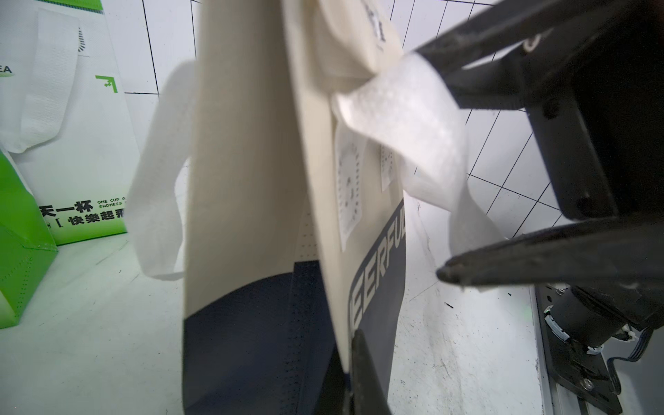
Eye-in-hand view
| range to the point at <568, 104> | 9.8 centimetres |
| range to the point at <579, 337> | 32.7 centimetres |
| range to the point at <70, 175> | 25.9 centimetres |
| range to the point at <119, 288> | 25.5 centimetres |
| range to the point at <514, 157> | 56.7 centimetres |
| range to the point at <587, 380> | 28.7 centimetres |
